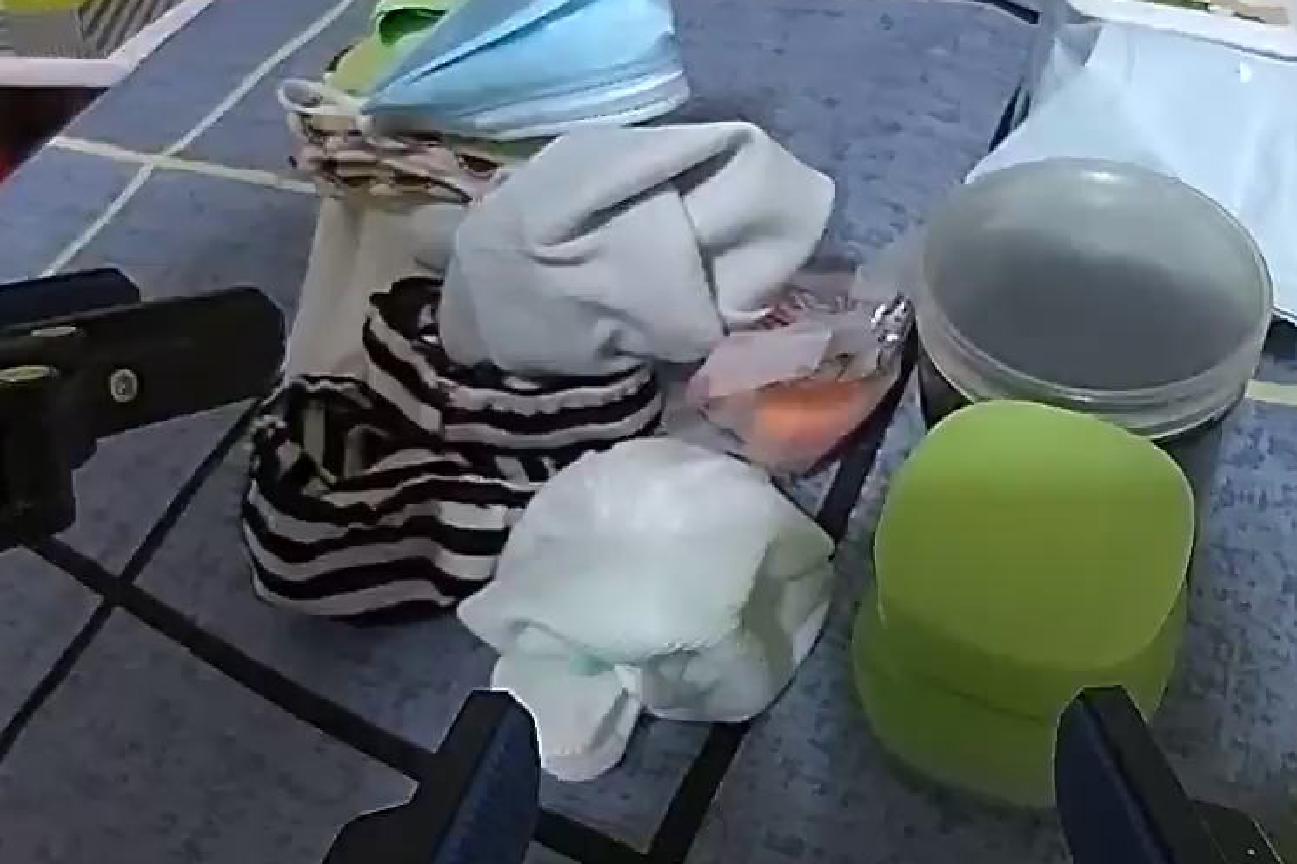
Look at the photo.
width of the green sponge, in cm?
approx. 4.8 cm
What's the distance to the pale grey sock from the camera position, in cm?
approx. 20.3 cm
Ranking the green sponge and the lidded plastic tub by distance from the camera, which comes out farther?
the lidded plastic tub
what's the real distance the wipes pack at x=1195, y=2 to the lidded plastic tub at x=1090, y=298
(in cm)
approx. 10.0 cm
how far is it the white cloth at x=656, y=593 to the green sponge at x=1030, y=611
(in cm)
approx. 6.4 cm
How wide must the gripper open to fit around the pale grey sock, in cm?
approx. 4.9 cm
Of the two, the white cloth and the wipes pack, which one is farther back?
the wipes pack
